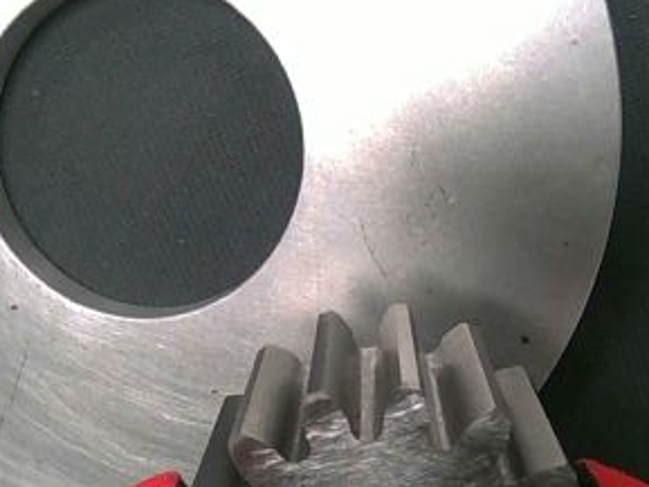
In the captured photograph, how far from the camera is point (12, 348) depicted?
135 millimetres

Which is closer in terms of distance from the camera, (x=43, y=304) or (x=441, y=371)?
(x=441, y=371)

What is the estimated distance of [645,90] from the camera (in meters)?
0.12

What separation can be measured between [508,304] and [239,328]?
0.04 meters

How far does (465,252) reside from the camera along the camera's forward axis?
0.12 meters

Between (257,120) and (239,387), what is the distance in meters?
0.04

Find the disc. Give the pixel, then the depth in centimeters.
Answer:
(456, 77), 12.0 centimeters

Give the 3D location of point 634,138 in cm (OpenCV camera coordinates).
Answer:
(4.3, -1.5, 12.3)

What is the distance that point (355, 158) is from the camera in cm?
12.4

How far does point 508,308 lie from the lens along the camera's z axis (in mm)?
124

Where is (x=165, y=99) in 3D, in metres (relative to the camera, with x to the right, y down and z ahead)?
(-0.024, -0.021, 0.131)

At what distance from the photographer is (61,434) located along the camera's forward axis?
0.14 metres

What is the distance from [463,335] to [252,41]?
0.06 metres

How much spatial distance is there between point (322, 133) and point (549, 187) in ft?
0.11

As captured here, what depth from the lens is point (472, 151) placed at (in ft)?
0.40

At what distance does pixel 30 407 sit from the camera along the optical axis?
13.7 centimetres

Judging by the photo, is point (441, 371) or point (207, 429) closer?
point (441, 371)

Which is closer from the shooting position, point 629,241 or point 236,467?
point 236,467
